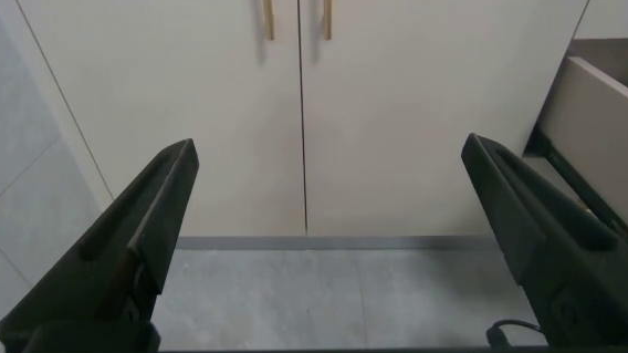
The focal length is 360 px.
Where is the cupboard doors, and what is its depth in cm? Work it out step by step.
Location: (394, 84)
Edges: (303, 98), (544, 98)
Apparent size = 544 - 303 = 241 px
Real size ≈ 39.3 cm
Distance from the camera = focal length * real size / apparent size = 360 * 39.3 / 241 = 58.7 cm
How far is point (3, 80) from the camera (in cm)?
52.8
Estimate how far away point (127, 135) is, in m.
0.641
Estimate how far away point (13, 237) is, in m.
0.552
